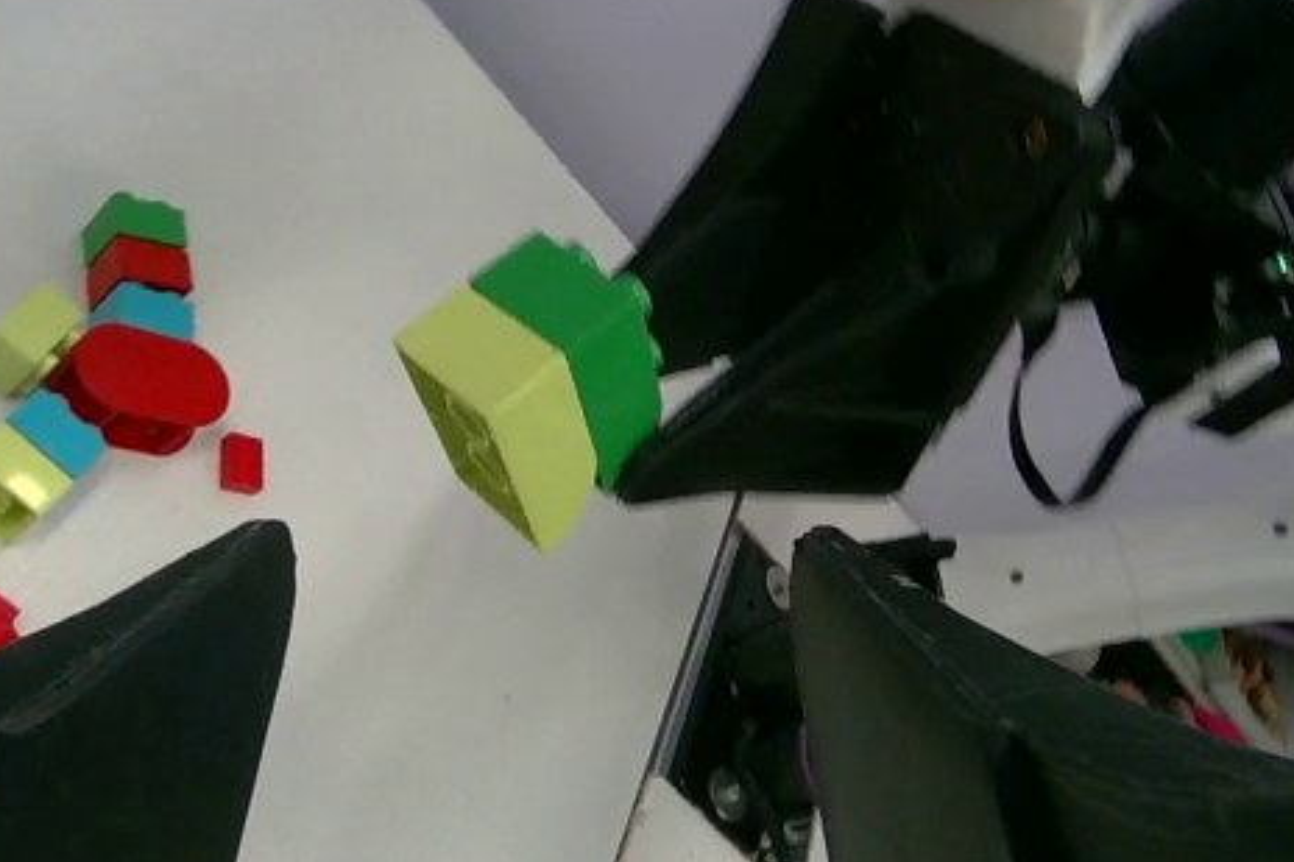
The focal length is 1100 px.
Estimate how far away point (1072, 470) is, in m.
0.848
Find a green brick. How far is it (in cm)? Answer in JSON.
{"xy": [545, 285], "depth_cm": 21.1}
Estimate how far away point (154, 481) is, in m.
0.438
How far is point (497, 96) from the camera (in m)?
0.743
